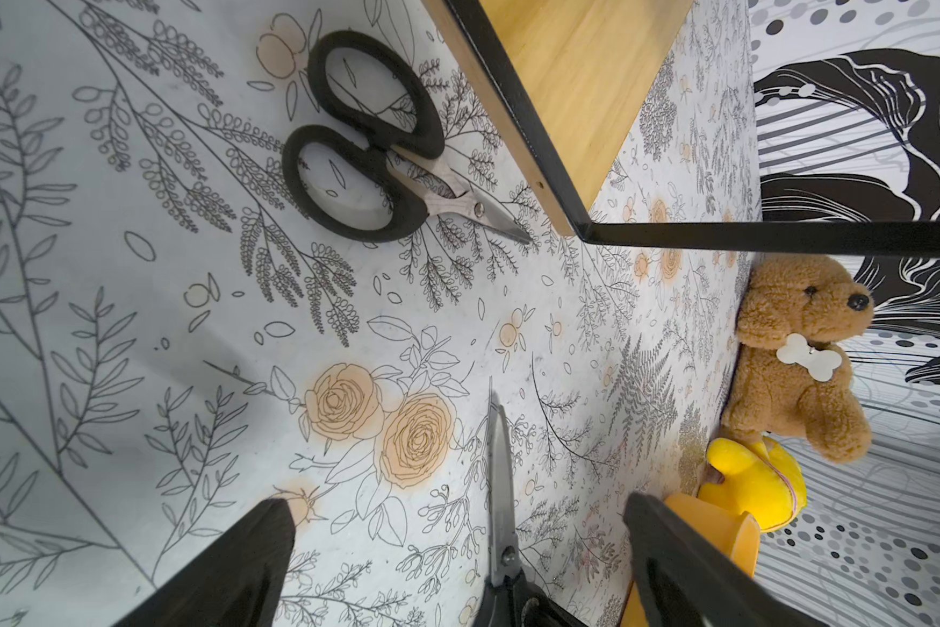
What's the spacing between the jaw tips and the black scissors at pixel <418, 146>, in centimeters? Format: JSON
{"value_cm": 11.1}
